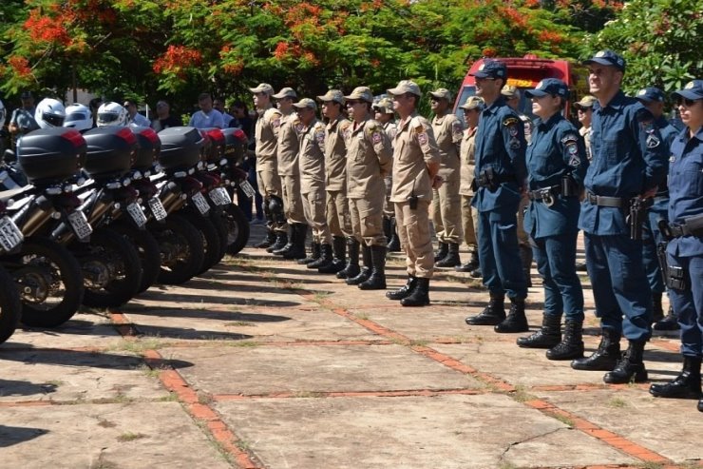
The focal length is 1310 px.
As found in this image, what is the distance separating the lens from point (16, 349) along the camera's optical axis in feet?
27.6

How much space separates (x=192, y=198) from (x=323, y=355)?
373cm

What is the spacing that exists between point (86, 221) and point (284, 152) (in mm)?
4618

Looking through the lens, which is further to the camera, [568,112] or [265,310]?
[568,112]

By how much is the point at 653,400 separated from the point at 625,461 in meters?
1.39

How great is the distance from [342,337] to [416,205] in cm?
186

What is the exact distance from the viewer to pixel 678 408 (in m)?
7.02

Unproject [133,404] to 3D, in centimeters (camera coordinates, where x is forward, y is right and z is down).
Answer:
(685, -114, 89)

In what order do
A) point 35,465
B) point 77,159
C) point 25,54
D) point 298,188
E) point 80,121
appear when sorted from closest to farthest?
point 35,465 < point 77,159 < point 80,121 < point 298,188 < point 25,54

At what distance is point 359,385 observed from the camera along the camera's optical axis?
293 inches

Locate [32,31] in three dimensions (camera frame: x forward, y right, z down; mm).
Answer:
(16859, -4107, -2607)

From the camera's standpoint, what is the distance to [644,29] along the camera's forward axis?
12016mm

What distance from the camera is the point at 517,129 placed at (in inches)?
362

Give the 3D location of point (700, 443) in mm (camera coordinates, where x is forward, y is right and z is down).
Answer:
(6250, 1668, 998)

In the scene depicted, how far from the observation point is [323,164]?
1317 centimetres

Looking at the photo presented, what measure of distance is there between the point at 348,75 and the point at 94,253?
837 centimetres

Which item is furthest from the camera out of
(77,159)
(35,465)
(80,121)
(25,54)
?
(25,54)

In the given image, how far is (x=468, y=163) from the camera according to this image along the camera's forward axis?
13.2 m

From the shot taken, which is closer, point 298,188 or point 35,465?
point 35,465

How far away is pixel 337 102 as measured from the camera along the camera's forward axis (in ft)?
40.9

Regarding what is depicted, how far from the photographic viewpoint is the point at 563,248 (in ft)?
27.5

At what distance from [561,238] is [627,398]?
1.44 m

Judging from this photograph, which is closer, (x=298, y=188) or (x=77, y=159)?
(x=77, y=159)
